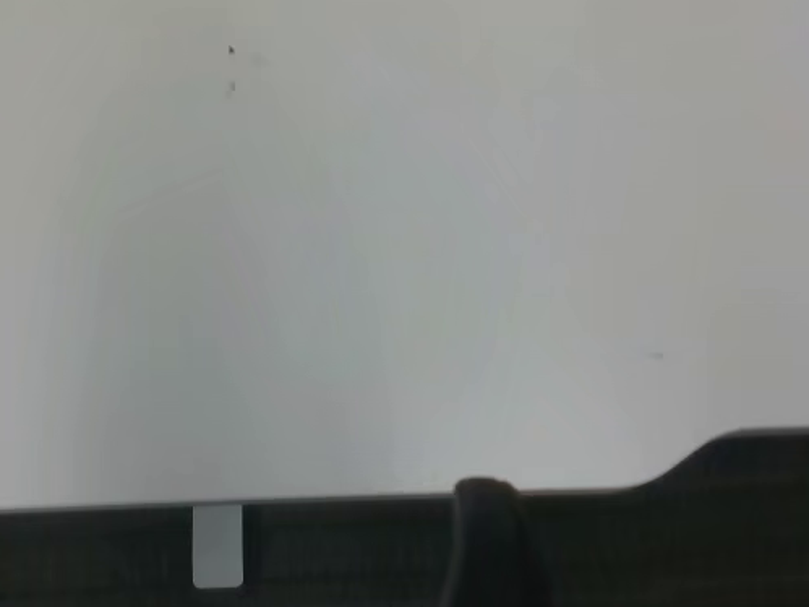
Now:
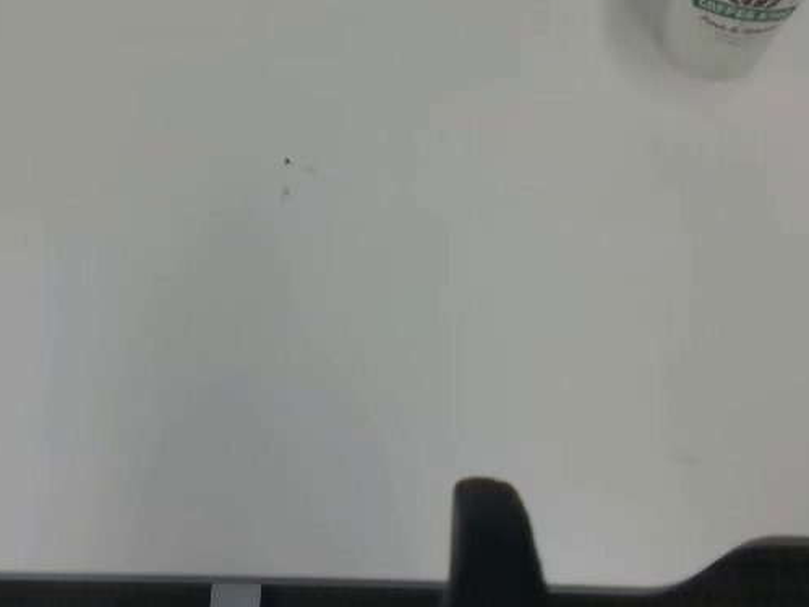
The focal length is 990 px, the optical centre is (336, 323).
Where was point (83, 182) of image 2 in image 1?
[12, 86]
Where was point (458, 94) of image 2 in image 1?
out of view
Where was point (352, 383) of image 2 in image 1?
[315, 295]
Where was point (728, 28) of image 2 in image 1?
out of view
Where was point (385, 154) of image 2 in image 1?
[337, 39]
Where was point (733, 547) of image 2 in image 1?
[704, 442]
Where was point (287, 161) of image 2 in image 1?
[231, 49]
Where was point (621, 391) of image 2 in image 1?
[592, 288]
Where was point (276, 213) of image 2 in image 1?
[224, 112]
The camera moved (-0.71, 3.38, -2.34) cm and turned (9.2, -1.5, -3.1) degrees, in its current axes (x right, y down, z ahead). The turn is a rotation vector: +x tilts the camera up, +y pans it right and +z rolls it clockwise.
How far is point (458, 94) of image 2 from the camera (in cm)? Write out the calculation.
In image 1: out of view, so can't triangulate
Estimated depth ≈ 59.7 cm
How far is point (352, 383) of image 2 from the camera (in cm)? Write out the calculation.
In image 1: (315, 295)
Lens distortion: small
Corrected for the turn = (315, 295) rotated by (-9.2, 1.5, 3.1) degrees = (338, 454)
Shift in y = 454 - 383 = 71 px
Pixels from centre = 454 - 323 = 131 px
Depth = (focal length * move down - pixels from centre * move ahead) / shift = (990 * 3.38 - 131 * (-2.34)) / 71 = (3346.2 - (-306.54)) / 71 = 3652.74 / 71 = 51.4 cm
